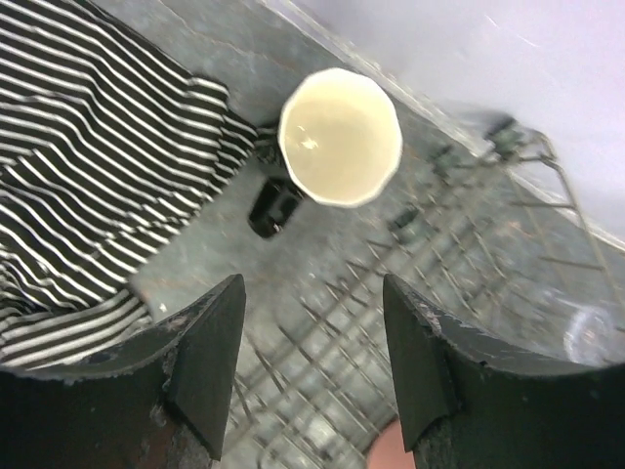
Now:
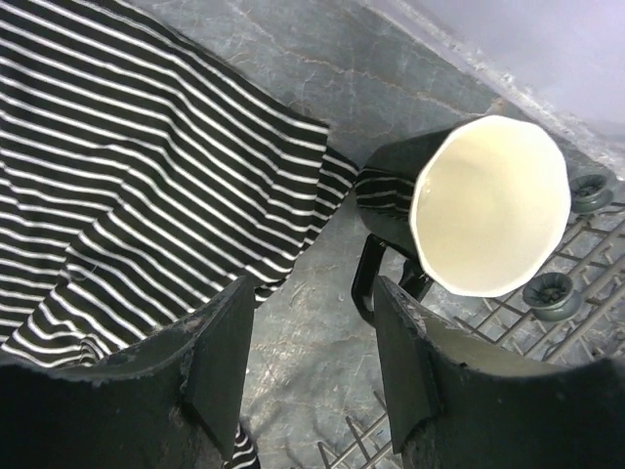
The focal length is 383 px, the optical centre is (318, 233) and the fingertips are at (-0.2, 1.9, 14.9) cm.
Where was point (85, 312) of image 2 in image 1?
[10, 229]
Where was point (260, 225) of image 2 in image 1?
[172, 169]
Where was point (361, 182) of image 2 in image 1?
[260, 142]
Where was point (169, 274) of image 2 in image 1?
[89, 209]
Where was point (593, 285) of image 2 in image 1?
[442, 219]
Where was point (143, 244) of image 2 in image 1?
[66, 183]
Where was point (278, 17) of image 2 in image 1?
[189, 5]
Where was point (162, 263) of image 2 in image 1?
[83, 200]
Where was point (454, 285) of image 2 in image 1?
[320, 196]
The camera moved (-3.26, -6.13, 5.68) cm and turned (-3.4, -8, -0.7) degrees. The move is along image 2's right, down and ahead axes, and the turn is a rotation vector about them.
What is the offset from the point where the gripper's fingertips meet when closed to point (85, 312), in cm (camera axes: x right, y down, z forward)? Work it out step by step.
Match in image 1: (10, 229)
Lens distortion: small
With the camera's turn undone = (10, 229) rotated by (3.4, 8, 0.7) degrees = (89, 205)
Disparity in y = 205 − 312 = -107 px
Pixels from centre = 205 − 233 = -28 px
Depth = (focal length × move down − pixels from centre × move ahead) ÷ disparity = (383 × (-6.13) − (-28) × 5.68) ÷ (-107) = (-2347.79 − (-159.04)) ÷ (-107) = -2188.75 ÷ (-107) = 20.5 cm
Right of the camera ≈ -12.7 cm
Down from the camera ≈ 4.3 cm
From the fingertips = (right, down, depth) − fingertips = (-12.7, 4.3, 20.5) − (-0.2, 1.9, 14.9) = (-12.5, 2.4, 5.6) cm
If I closed now, would that point be between the fingertips? no
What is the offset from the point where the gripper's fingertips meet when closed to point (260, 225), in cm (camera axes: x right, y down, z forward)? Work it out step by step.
Match in image 1: (172, 169)
Lens distortion: small
With the camera's turn undone = (172, 169) rotated by (3.4, 8, 0.7) degrees = (230, 147)
Disparity in y = 147 − 225 = -78 px
Pixels from centre = 147 − 233 = -86 px
Depth = (focal length × move down − pixels from centre × move ahead) ÷ disparity = (383 × (-6.13) − (-86) × 5.68) ÷ (-78) = (-2347.79 − (-488.48)) ÷ (-78) = -1859.31 ÷ (-78) = 23.8 cm
Right of the camera = (x − centre x) × depth ÷ focal length = (260 − 318) × 23.8 ÷ 383 = -3.6 cm
Down from the camera = (y − centre y) × depth ÷ focal length = (225 − 233) × 23.8 ÷ 383 = -0.5 cm
From the fingertips = (right, down, depth) − fingertips = (-3.6, -0.5, 23.8) − (-0.2, 1.9, 14.9) = (-3.4, -2.4, 8.9) cm
If I closed now, would that point be between the fingertips? no
